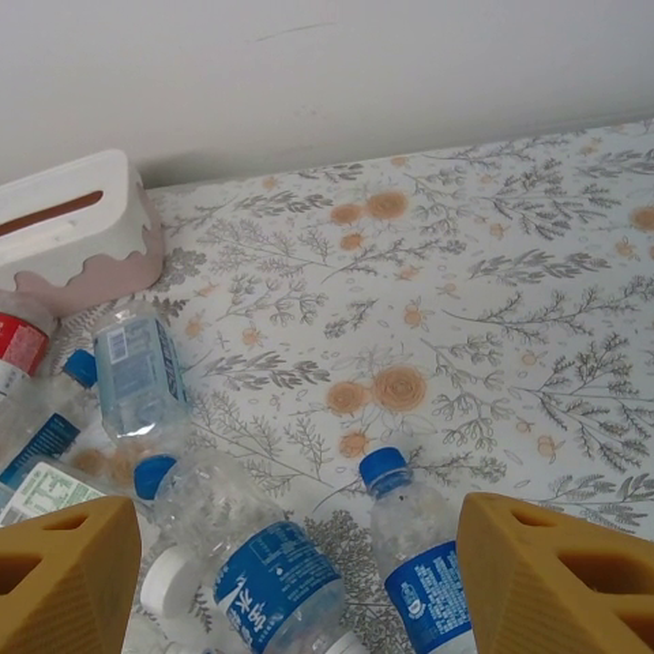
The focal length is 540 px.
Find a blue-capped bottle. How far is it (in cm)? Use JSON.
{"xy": [281, 593], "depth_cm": 28.1}
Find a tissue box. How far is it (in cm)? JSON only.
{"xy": [68, 235], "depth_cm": 47.1}
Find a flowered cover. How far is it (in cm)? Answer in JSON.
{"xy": [504, 312], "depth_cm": 42.2}
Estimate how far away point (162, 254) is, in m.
0.540
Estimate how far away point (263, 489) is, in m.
0.383
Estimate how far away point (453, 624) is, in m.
0.260
